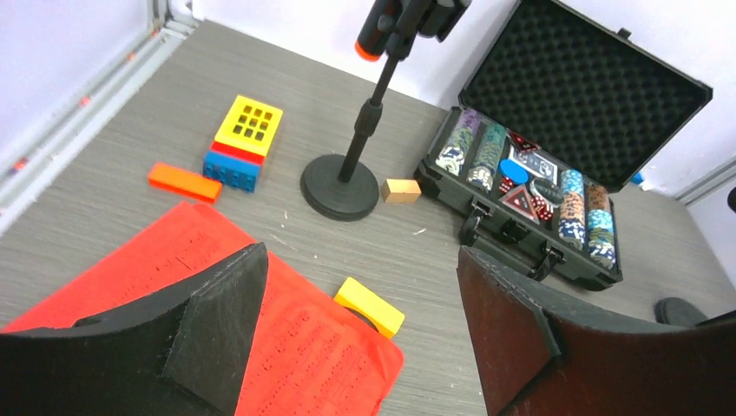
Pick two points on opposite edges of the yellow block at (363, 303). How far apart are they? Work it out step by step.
Actual size ≈ 7.5 cm
Edge pixels: (341, 287), (398, 328)
Size in the image = √((398 - 341)² + (328 - 287)²) = 70 px
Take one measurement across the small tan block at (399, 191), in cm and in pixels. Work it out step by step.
Actual size ≈ 5.6 cm
Edge pixels: (381, 191), (420, 191)
Size in the image = 420 - 381 = 39 px
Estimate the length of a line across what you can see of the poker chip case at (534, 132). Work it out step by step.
Actual size ≈ 33.3 cm
Edge pixels: (459, 95), (629, 179)
Size in the image = √((629 - 459)² + (179 - 95)²) = 190 px
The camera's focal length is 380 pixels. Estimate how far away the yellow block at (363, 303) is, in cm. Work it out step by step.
Distance from the camera = focal length · actual size / size in the image = 380 · 7.5 / 70 = 40.7 cm
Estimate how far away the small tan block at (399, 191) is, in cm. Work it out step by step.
Distance from the camera = focal length · actual size / size in the image = 380 · 5.6 / 39 = 54.6 cm
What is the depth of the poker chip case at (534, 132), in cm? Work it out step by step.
Distance from the camera = focal length · actual size / size in the image = 380 · 33.3 / 190 = 66.6 cm
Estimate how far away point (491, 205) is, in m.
0.525
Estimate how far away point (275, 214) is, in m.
0.463
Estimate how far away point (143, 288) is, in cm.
35.6
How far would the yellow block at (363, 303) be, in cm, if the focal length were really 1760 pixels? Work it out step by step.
Distance from the camera = focal length · actual size / size in the image = 1760 · 7.5 / 70 = 188.6 cm
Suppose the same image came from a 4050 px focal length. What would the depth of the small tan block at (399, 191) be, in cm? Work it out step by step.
Distance from the camera = focal length · actual size / size in the image = 4050 · 5.6 / 39 = 581.5 cm
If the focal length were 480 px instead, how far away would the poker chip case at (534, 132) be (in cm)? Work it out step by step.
Distance from the camera = focal length · actual size / size in the image = 480 · 33.3 / 190 = 84.1 cm
